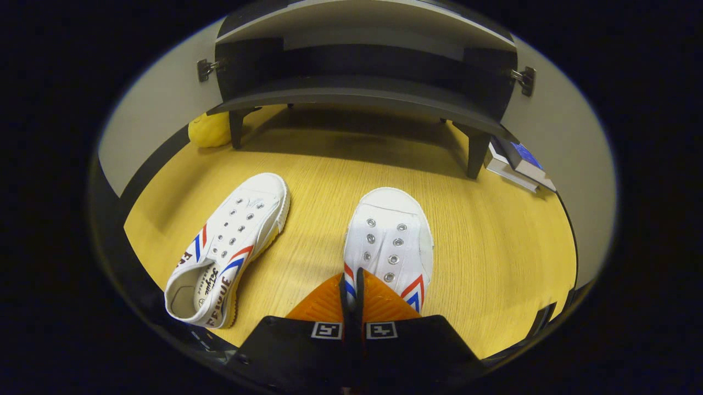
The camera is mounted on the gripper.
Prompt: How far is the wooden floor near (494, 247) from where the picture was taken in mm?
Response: Around 175 mm

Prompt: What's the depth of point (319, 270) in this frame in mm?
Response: Around 162 mm

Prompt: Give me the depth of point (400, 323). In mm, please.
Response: Around 64 mm

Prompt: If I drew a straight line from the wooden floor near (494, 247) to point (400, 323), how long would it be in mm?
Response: Around 204 mm

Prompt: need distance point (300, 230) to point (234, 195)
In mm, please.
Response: Around 95 mm

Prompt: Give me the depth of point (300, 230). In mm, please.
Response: Around 191 mm

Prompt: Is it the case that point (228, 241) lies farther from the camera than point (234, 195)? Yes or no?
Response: No

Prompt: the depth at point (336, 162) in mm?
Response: Around 267 mm

